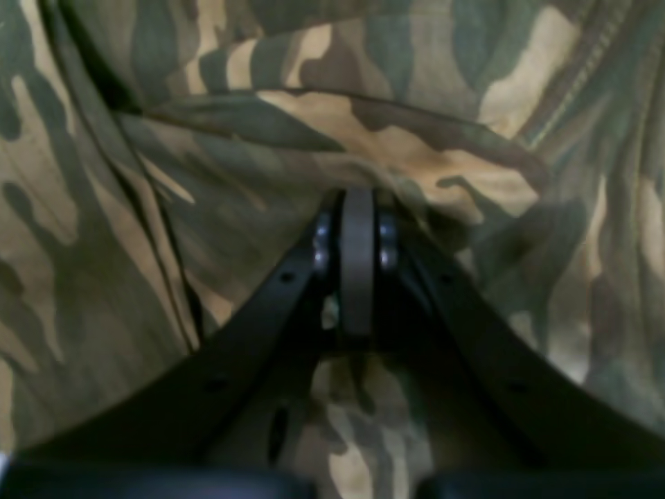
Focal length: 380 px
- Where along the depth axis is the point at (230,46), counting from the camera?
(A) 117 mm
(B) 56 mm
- A
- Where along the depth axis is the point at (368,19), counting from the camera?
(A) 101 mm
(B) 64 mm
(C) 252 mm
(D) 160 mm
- A
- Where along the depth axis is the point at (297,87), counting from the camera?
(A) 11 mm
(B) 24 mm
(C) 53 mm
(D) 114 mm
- D
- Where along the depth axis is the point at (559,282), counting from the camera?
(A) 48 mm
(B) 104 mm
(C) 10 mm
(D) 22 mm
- B
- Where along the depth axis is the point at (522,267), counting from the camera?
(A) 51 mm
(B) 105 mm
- B
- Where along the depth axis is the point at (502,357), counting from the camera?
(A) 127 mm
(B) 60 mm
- B
